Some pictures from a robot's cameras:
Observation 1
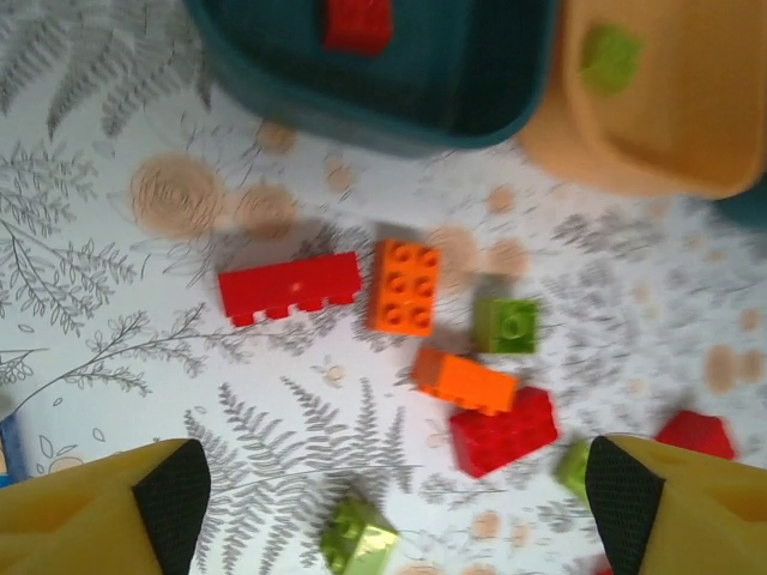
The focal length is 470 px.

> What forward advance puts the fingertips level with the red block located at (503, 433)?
133 mm
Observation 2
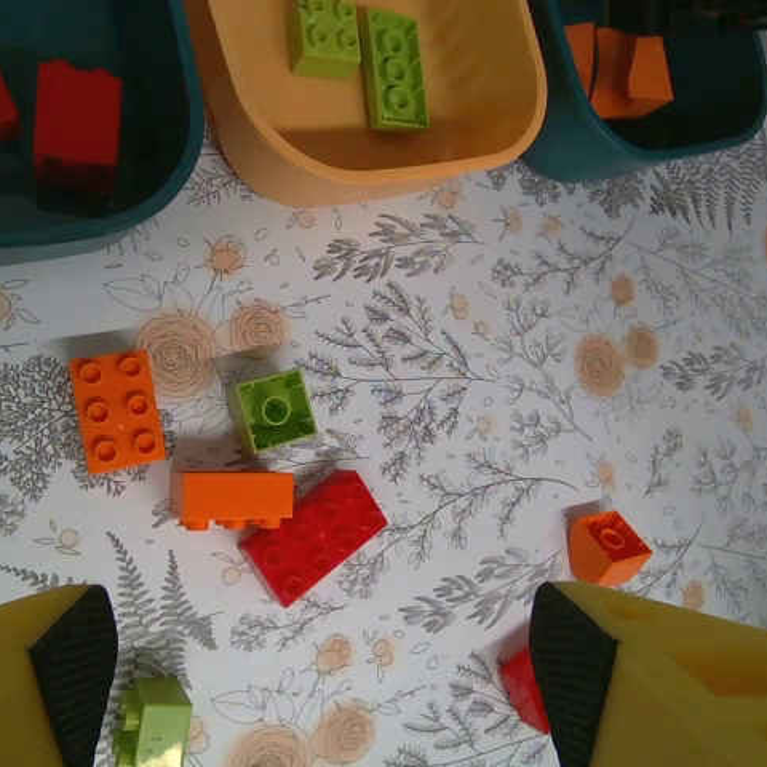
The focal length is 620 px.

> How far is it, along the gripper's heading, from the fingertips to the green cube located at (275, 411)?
181 mm
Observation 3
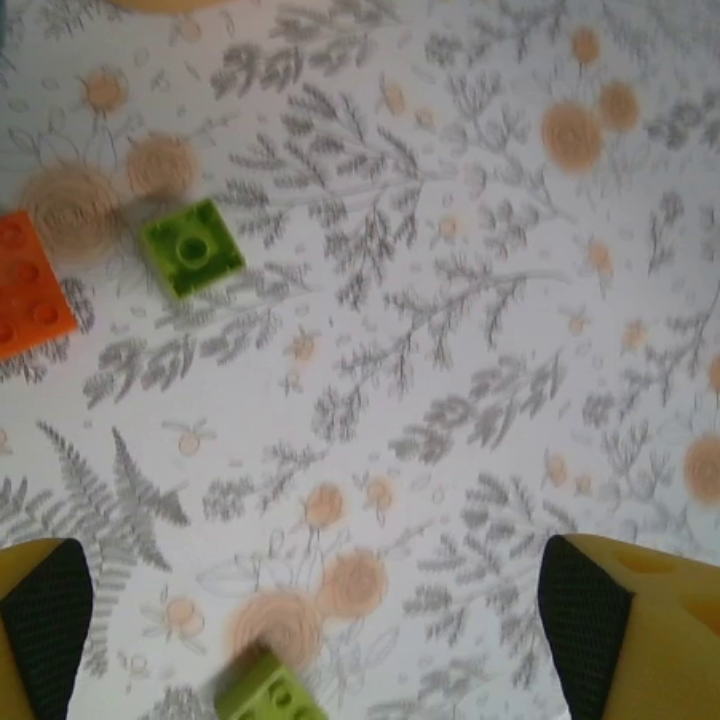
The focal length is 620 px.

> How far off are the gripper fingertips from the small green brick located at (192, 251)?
170 mm
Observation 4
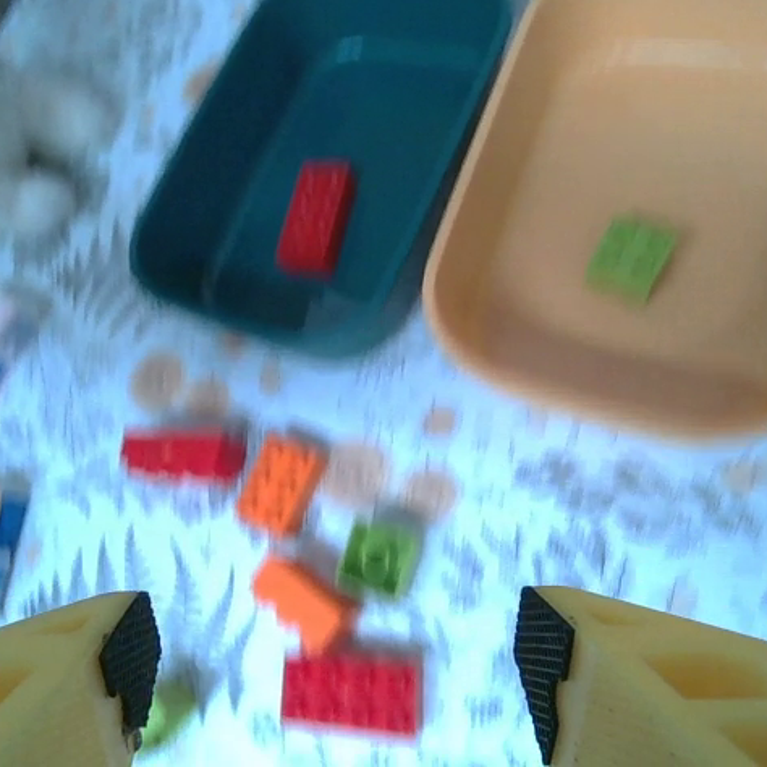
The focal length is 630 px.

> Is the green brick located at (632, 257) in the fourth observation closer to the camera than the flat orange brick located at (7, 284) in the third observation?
no
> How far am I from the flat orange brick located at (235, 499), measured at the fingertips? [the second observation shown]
168 mm
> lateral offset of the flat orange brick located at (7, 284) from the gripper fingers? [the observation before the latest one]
left by 108 mm
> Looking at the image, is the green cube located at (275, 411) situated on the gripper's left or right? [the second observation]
left
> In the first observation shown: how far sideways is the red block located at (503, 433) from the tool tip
right by 64 mm
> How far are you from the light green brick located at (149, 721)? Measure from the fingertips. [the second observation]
182 mm
